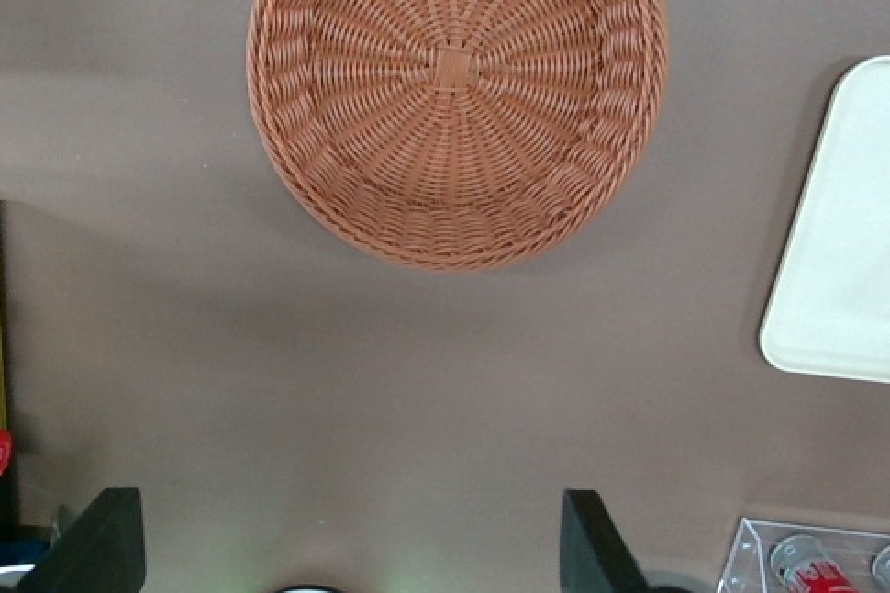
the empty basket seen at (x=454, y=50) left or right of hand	right
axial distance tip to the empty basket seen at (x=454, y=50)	40 cm
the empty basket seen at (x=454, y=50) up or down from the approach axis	up
